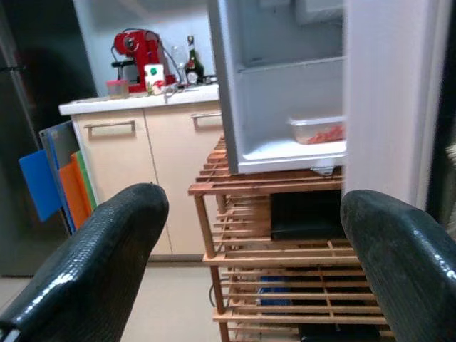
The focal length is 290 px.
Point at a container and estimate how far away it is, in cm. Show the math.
Pixel: (322, 130)
Edge pixels: (316, 118), (317, 143)
Size in pixels = sqrt((317 - 316)**2 + (143 - 118)**2) = 25 px
True size ~ 6.2 cm
Distance = focal length * true size / size in pixels = 290 * 6.2 / 25 = 71.9 cm
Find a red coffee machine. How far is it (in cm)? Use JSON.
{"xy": [141, 45], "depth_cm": 126.9}
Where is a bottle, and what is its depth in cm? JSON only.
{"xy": [194, 68], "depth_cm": 136.9}
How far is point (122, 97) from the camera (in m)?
1.087
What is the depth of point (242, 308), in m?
0.815
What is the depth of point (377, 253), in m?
0.080
